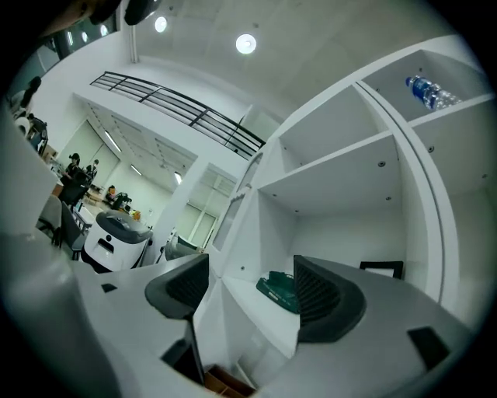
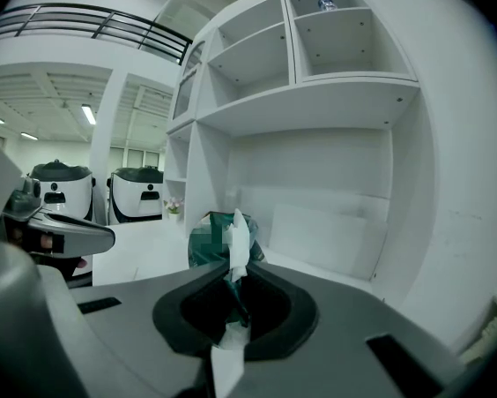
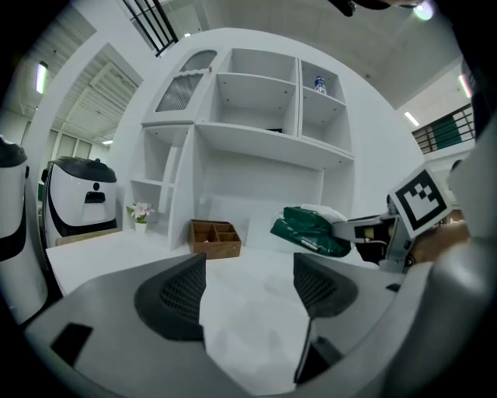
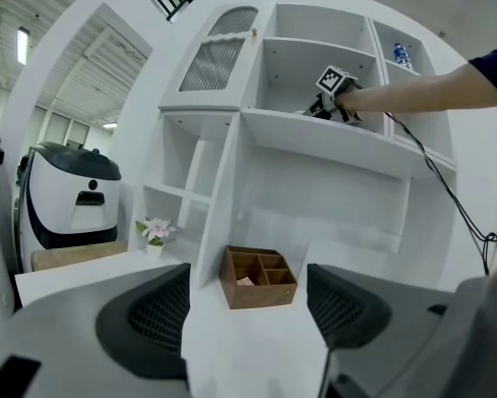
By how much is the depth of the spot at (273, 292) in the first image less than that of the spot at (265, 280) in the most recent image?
16.3cm
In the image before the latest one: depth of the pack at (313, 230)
20.5cm
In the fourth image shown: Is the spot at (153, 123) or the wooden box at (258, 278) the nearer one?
the wooden box at (258, 278)
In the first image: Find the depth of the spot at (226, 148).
202.3cm
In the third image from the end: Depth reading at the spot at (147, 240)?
43.2cm
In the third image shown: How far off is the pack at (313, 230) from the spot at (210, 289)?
28.6cm
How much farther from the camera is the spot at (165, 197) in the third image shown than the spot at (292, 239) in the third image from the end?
18.4cm
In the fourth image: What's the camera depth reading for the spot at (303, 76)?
50.4cm
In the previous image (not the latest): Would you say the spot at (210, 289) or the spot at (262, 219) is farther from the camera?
the spot at (262, 219)
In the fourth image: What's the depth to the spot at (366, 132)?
30.6cm
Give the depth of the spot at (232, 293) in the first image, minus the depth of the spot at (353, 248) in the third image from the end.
-13.5cm
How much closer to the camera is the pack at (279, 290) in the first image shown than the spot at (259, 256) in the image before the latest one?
26.8cm
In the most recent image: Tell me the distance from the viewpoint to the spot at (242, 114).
38.5cm
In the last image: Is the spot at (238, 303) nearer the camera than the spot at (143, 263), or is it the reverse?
the spot at (238, 303)
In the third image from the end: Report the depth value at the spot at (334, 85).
21.0cm
